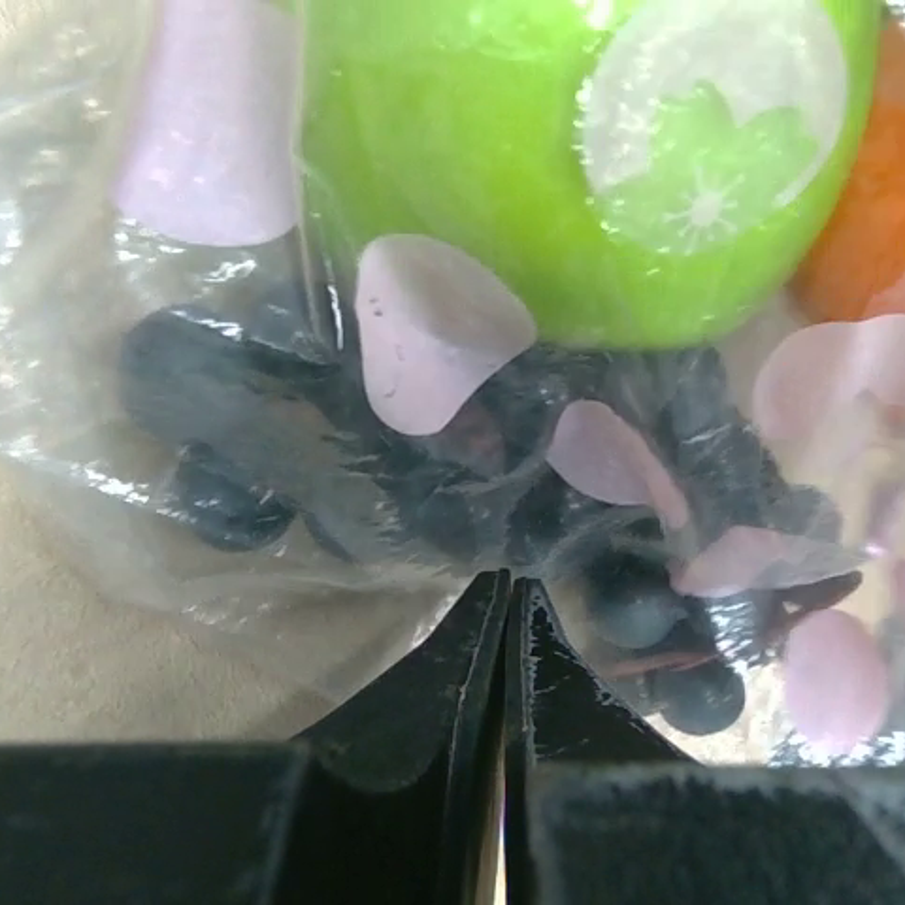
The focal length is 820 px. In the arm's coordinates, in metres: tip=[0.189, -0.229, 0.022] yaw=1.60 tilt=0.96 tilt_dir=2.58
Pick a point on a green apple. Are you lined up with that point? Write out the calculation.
Green apple: pixel (604, 140)
Where the gripper would land if lowered straight down: (462, 573)
Error right in the picture ≈ -0.029 m, ignoring height (the point only appears right of the landing spot because of the viewpoint)
Error up in the picture ≈ 0.062 m
Picture right, in the arm's axes = (cos(yaw), sin(yaw)) = (cos(1.60), sin(1.60)) = (-0.029, 1.000)
Picture up, in the arm's axes = (-sin(yaw), cos(yaw)) = (-1.000, -0.029)
Move = error right * picture right + error up * picture up = -0.029 * (-0.029, 1.000) + 0.062 * (-1.000, -0.029) = (-0.061, -0.031) m
New position = tip + move = (0.189, -0.229) + (-0.061, -0.031) = (0.128, -0.260) m
Length of the move = sqrt((-0.061)^2 + (-0.031)^2) = 0.068 m
Lined up (within 0.02 m)? 0.068 >= 0.02, so no
